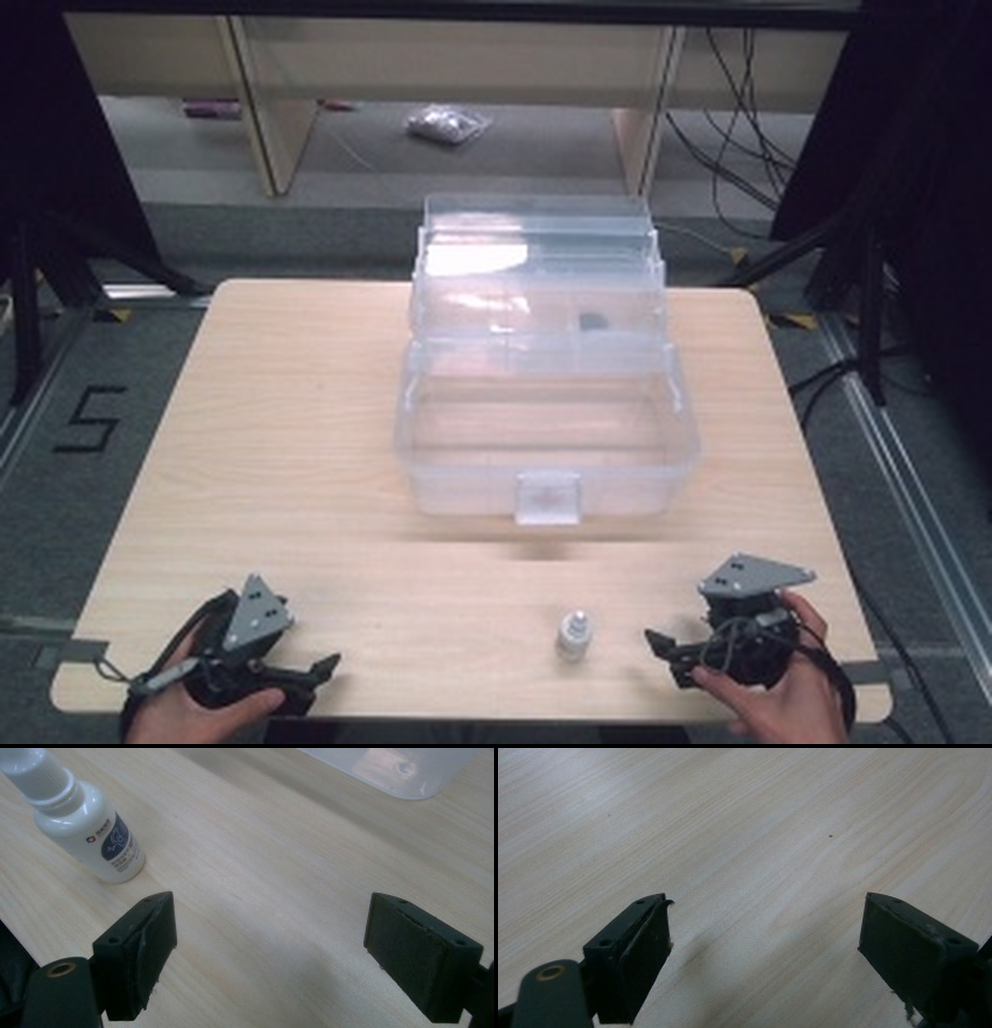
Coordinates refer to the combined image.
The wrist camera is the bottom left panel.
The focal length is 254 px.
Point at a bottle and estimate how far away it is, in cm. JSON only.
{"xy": [87, 824], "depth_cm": 10.8}
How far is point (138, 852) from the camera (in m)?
0.146
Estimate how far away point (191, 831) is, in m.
0.164
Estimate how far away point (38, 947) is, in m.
0.136
